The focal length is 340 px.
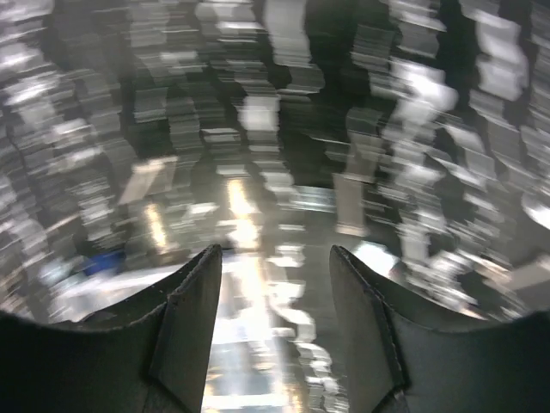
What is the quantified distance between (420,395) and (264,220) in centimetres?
23.8

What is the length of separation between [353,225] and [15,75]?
341mm

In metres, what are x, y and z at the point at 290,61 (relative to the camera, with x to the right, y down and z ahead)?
(0.009, -0.115, 0.259)

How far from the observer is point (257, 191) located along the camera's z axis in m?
0.290

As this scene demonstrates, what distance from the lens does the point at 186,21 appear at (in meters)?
0.268

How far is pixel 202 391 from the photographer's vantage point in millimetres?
114

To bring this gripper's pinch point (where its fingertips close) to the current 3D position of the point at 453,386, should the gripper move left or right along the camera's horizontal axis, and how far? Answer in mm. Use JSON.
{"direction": "right", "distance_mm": 29}

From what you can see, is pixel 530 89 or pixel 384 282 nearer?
pixel 384 282

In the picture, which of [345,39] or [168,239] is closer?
[345,39]

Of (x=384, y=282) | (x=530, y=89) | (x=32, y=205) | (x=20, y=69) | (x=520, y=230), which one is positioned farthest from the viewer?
(x=32, y=205)

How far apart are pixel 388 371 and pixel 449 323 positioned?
18 mm

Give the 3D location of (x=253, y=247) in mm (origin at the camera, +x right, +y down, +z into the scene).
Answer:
(-23, 33, 304)

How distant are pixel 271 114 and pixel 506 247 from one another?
0.211m

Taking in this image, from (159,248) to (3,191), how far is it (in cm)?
18.4

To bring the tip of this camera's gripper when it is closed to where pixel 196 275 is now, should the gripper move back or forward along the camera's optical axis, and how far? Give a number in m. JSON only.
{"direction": "back", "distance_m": 0.044}

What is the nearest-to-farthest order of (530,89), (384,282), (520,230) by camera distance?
1. (384,282)
2. (530,89)
3. (520,230)

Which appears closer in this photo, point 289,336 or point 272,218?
point 272,218

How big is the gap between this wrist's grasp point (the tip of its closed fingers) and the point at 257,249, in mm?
156

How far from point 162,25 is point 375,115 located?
186mm

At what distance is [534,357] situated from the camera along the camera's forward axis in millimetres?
36

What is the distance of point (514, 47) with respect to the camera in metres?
0.226

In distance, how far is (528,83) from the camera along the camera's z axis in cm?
22.9

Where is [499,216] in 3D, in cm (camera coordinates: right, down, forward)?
(16.8, 0.5, 25.4)

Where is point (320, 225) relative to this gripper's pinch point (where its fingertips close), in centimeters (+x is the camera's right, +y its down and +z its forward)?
(3.8, -0.6, 13.7)

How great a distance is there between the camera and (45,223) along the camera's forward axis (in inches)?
13.73

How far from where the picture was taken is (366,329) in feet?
0.295

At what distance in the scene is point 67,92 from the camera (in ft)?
1.004
